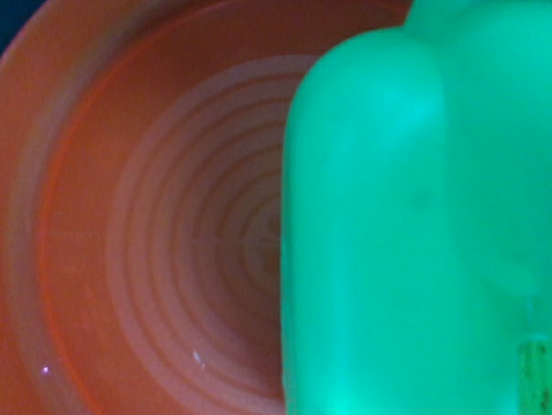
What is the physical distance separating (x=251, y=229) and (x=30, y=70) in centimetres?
7.7

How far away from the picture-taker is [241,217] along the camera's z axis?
16.3cm

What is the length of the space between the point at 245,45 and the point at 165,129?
0.034m

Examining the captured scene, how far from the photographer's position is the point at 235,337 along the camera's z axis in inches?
6.38

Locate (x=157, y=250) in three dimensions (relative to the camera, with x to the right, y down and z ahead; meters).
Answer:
(-0.035, 0.012, 0.163)

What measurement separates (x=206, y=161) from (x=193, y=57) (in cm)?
3.0

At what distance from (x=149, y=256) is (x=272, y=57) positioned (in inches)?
2.69

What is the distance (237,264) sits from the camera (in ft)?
0.533

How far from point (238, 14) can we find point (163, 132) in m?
0.041

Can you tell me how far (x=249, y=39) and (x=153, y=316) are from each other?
85 mm

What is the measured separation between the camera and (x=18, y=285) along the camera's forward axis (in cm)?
16.1

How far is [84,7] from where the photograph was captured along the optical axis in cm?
15.7

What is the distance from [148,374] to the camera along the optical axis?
16.2 centimetres

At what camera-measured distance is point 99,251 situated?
0.163 meters

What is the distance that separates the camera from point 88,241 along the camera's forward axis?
163mm

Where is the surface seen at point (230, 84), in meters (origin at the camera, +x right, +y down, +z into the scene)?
(-0.013, -0.036, 0.163)

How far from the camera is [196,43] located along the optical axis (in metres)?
0.163

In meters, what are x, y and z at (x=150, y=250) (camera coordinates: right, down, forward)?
(-0.037, 0.012, 0.163)
